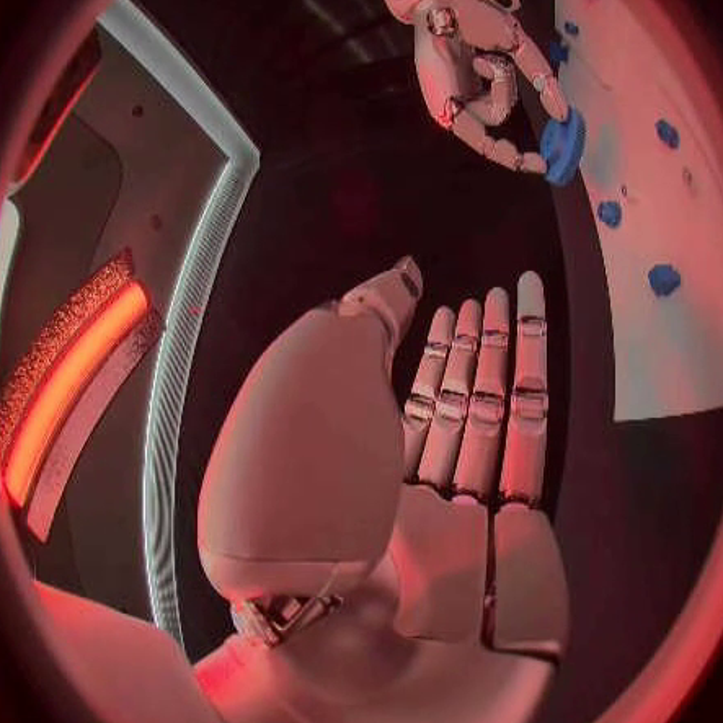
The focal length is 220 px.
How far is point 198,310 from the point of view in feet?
3.593

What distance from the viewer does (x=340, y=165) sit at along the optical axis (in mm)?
921

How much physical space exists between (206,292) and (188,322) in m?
0.179

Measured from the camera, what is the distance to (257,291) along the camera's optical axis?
0.934 m

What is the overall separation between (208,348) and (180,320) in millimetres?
274

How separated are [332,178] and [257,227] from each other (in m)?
0.485

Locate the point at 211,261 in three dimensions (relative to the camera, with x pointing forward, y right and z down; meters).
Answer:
(1.150, -0.945, -0.489)

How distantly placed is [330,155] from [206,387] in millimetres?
1157

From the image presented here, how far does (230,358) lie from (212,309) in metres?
0.368

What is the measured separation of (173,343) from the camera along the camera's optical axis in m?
1.002

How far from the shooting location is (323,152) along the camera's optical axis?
1.012 metres

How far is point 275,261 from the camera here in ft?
3.052

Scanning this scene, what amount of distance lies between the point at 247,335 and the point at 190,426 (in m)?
0.567

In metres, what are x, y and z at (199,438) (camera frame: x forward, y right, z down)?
(0.913, -0.805, 0.309)

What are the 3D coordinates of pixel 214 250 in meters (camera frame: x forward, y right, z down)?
(1.162, -0.940, -0.555)

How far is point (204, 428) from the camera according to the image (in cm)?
90.6

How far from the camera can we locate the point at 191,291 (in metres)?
1.075

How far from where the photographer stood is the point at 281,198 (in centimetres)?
105.4
